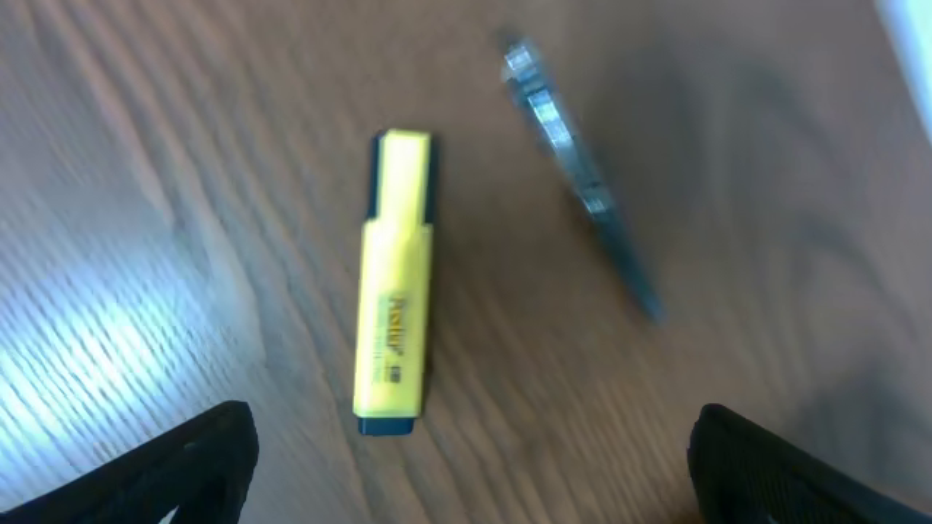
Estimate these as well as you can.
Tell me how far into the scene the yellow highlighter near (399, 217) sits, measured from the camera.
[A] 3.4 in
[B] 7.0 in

[B] 7.0 in

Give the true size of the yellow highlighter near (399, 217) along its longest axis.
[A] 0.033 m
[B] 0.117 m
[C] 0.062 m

[B] 0.117 m

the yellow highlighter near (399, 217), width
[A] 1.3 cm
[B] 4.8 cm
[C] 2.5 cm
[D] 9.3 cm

[C] 2.5 cm

